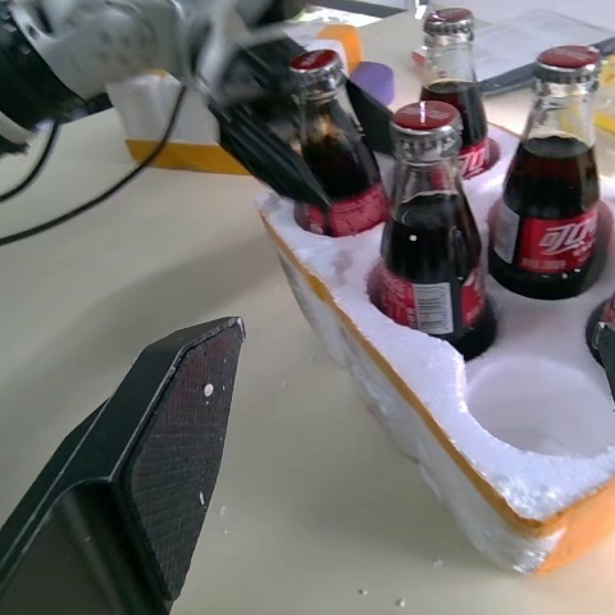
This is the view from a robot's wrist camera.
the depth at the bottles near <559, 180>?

Approximately 22.9 cm.

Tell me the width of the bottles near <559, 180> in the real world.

Maybe 3.9 cm.

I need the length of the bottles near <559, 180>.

I'd say 11.6 cm.

